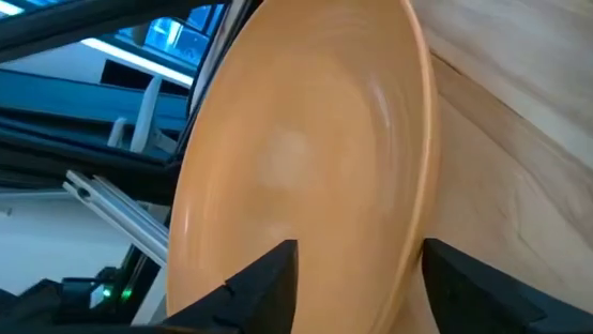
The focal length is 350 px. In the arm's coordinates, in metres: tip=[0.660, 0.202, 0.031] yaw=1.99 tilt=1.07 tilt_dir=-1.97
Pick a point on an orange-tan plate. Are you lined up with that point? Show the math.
Orange-tan plate: at (312, 164)
Spot straight below the gripper: (402, 258)
Gap right in the image ~ -0.049 m
Gap up in the image ~ 0.052 m
Image right, in the arm's axes = (cos(yaw), sin(yaw)) = (cos(1.99), sin(1.99)) = (-0.407, 0.913)
Image up, in the arm's axes = (-sin(yaw), cos(yaw)) = (-0.913, -0.407)
Move = gap right * image right + gap up * image up = -0.049 * (-0.407, 0.913) + 0.052 * (-0.913, -0.407) = (-0.028, -0.066) m
New position = tip + move = (0.660, 0.202) + (-0.028, -0.066) = (0.632, 0.136) m
Distance to move = sqrt((-0.028)**2 + (-0.066)**2) = 0.072 m
Lined up (within 0.02 m)? 0.072 >= 0.02, so no
